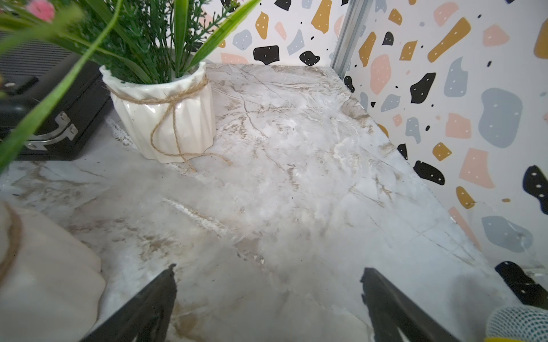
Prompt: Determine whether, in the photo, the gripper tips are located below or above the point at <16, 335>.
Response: above

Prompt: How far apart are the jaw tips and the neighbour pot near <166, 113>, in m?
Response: 0.151

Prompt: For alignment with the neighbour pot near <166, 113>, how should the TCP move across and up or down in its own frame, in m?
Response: 0.092 to the left, then 0.054 up

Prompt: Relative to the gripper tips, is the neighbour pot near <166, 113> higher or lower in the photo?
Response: higher

